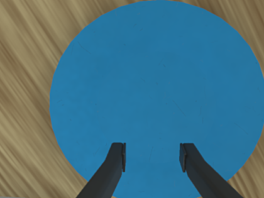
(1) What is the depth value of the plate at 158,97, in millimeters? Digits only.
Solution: 263
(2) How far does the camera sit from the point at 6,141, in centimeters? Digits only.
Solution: 29.2
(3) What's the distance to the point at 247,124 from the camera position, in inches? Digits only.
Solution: 10.2
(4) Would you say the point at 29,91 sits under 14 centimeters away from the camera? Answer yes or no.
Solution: no
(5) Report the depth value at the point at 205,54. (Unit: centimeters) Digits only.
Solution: 24.3
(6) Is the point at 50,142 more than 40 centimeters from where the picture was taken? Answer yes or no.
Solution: no
